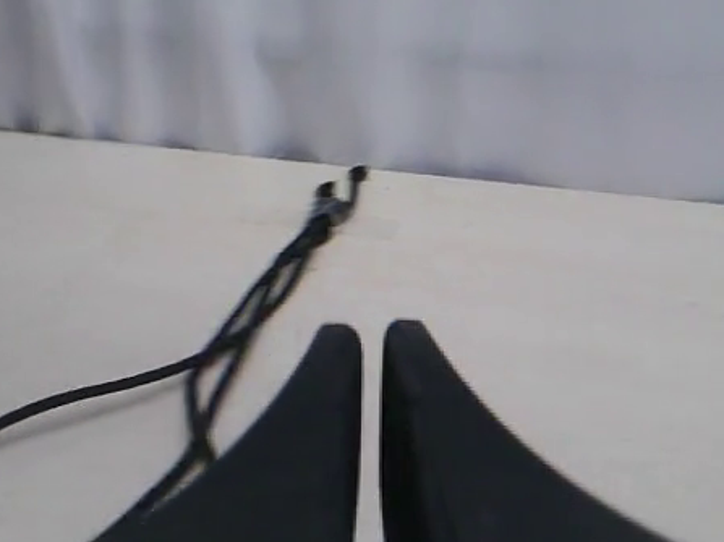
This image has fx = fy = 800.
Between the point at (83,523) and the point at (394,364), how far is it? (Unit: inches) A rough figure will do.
Just about 14 in.
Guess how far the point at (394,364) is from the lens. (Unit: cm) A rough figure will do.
Depth: 10 cm.
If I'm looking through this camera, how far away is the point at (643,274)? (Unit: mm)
Roughly 589 mm from the viewpoint.
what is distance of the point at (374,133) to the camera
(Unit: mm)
Estimated at 756 mm.
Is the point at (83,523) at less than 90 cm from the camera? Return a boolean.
true
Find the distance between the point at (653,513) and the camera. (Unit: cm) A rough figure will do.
About 40 cm.
